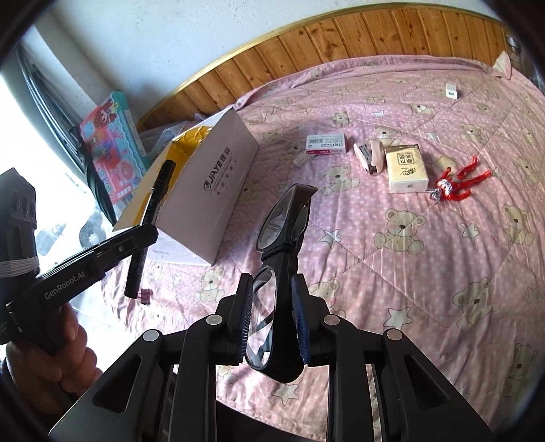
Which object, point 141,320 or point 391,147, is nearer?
point 391,147

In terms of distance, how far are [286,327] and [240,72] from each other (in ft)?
2.623

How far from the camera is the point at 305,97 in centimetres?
52.6

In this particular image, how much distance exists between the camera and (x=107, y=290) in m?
0.476

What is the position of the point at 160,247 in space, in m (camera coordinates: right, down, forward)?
(-0.186, 0.037, 0.319)

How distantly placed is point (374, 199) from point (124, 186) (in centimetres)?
98.2

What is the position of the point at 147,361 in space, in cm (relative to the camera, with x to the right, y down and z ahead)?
(-4.1, 4.5, 5.0)

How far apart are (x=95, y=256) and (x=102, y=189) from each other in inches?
32.55

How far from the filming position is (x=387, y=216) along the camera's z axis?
22.8cm

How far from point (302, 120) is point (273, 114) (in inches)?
5.62

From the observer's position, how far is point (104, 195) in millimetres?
655

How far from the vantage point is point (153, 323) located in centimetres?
31.3

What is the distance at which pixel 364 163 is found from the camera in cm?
26.8

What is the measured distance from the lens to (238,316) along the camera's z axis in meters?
0.083

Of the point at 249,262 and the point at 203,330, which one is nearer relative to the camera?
the point at 203,330

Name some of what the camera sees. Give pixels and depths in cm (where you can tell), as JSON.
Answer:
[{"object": "pink stapler", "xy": [369, 157], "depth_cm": 27.1}, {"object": "small white plug", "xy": [451, 90]}]

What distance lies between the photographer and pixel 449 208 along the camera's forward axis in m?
0.185

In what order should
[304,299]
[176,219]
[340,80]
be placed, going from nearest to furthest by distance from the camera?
[304,299], [176,219], [340,80]
